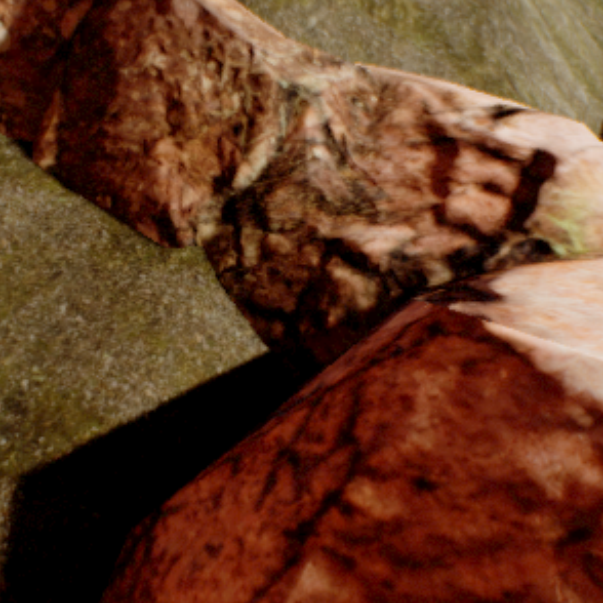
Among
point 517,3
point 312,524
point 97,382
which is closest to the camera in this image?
point 312,524

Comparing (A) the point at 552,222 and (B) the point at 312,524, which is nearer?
(B) the point at 312,524

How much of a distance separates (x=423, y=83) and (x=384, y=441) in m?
6.97

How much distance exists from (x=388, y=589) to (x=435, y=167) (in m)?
5.72

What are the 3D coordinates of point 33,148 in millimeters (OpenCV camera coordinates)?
(-3972, -2261, 9086)

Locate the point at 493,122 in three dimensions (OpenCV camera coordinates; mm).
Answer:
(2483, -2433, 9175)

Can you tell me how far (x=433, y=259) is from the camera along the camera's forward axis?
803cm

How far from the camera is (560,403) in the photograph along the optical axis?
4.69m

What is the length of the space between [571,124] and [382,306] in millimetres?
3894

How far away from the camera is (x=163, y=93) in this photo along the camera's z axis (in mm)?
8744

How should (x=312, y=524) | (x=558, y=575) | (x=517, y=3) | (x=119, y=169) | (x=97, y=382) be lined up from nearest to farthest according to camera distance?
(x=558, y=575) → (x=312, y=524) → (x=97, y=382) → (x=119, y=169) → (x=517, y=3)

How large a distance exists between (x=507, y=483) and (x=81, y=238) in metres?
6.09

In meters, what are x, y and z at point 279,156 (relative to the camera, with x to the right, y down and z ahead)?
(-0.35, -1.97, 8.83)

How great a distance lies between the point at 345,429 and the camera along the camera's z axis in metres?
5.24

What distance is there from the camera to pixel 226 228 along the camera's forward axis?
28.2 feet

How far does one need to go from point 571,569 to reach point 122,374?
4.81 meters

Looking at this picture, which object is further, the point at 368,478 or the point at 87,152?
the point at 87,152

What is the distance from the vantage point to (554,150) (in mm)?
8803

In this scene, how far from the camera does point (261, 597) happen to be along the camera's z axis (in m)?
4.67

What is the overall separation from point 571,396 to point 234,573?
2658mm

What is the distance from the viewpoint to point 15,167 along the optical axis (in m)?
8.89

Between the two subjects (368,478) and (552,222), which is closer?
(368,478)

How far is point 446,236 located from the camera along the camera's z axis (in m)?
8.14
